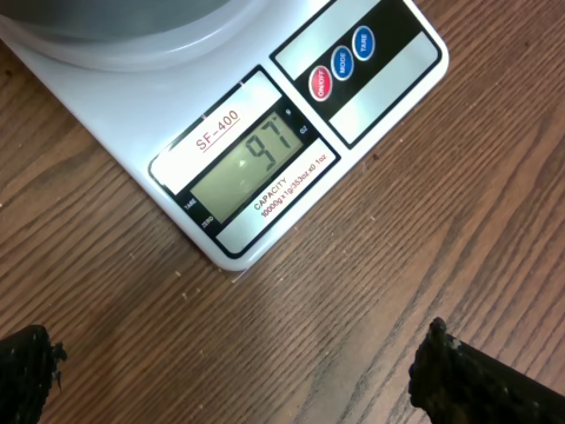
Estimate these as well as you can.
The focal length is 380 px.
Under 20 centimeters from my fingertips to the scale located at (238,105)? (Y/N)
Y.
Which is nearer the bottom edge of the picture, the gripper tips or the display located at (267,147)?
The gripper tips are closer to the bottom edge than the display located at (267,147).
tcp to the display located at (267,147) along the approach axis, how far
That'd be 3.7 inches.
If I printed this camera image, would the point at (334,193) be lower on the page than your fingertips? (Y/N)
N.
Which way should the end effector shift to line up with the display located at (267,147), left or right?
That's right.
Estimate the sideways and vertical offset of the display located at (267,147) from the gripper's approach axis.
You'd move 0.5 inches to the right and 0.9 inches up.
